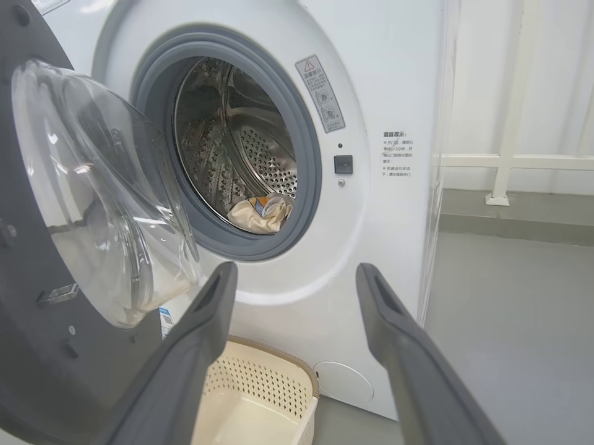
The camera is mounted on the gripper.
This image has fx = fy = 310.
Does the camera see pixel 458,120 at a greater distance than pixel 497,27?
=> Yep
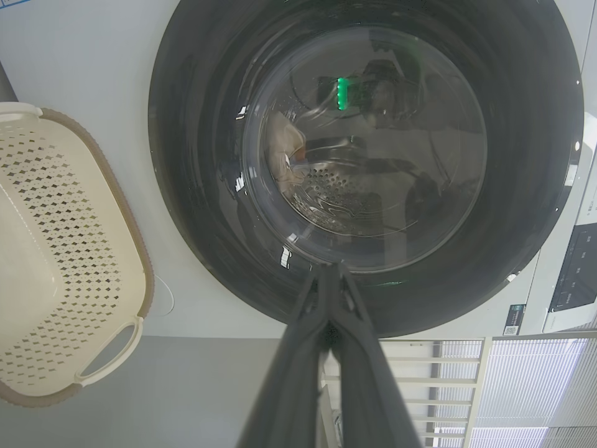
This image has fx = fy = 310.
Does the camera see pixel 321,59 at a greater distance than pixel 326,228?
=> Nope
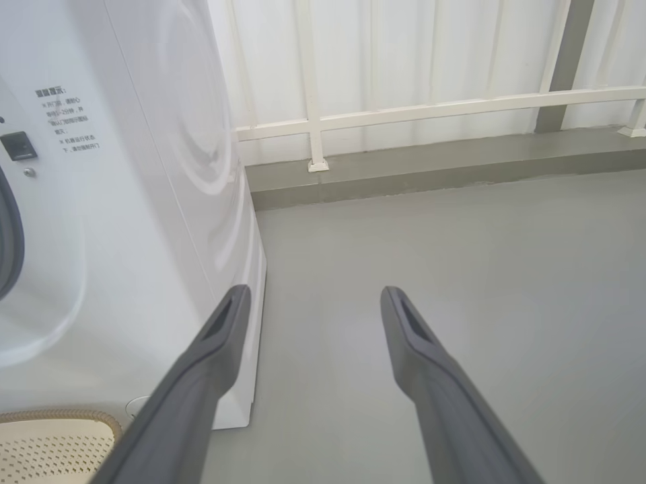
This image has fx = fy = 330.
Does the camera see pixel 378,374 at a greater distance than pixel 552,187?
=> Nope
